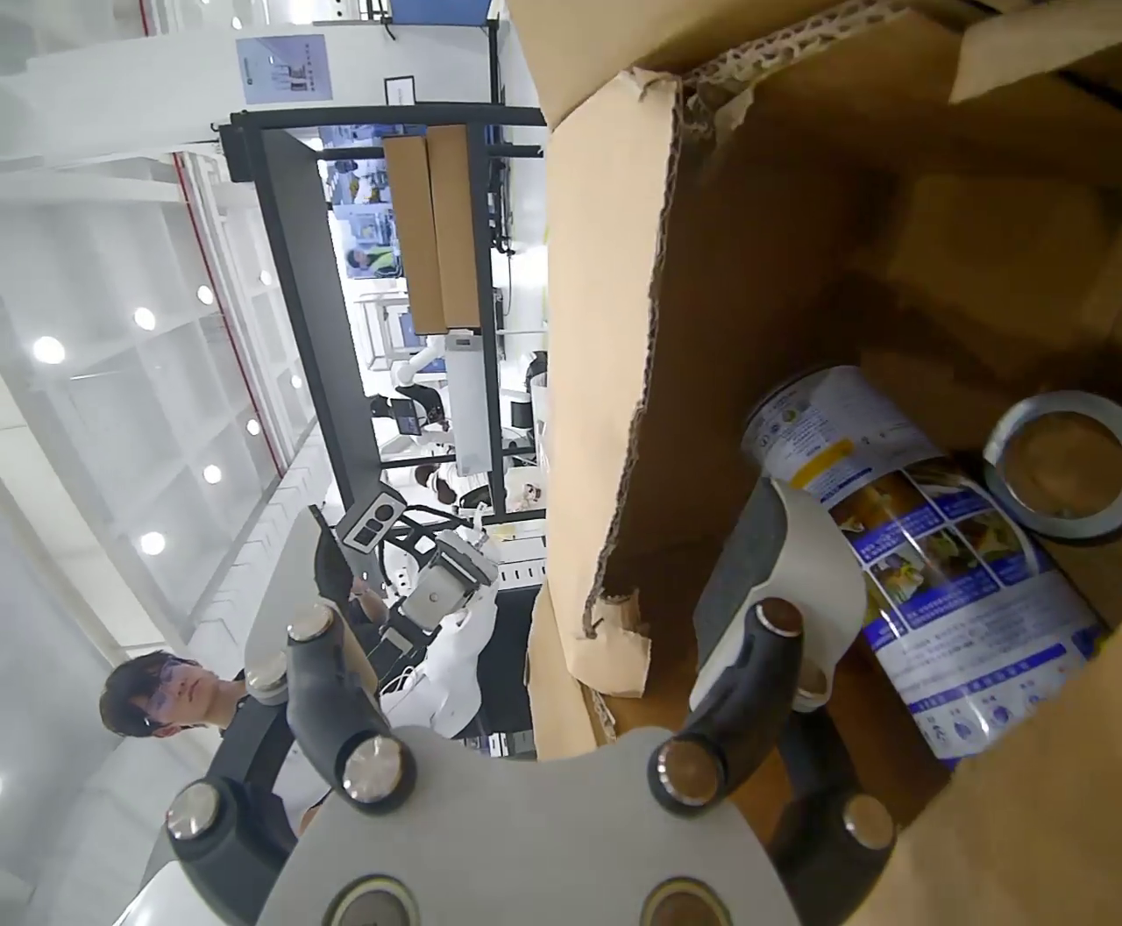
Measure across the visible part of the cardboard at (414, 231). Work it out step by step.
True size ~ 31.2 cm
Endpoints: (403, 136), (428, 334)
Size in pixels = sqrt((428 - 403)**2 + (334 - 136)**2) = 200 px
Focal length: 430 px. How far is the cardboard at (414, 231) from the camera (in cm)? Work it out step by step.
Depth = focal length * true size / size in pixels = 430 * 31.2 / 200 = 67.1 cm
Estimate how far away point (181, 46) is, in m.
2.662
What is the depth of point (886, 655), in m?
0.148
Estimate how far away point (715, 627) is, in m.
0.085
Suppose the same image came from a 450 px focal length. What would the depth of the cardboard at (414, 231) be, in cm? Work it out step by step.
Depth = focal length * true size / size in pixels = 450 * 31.2 / 200 = 70.2 cm
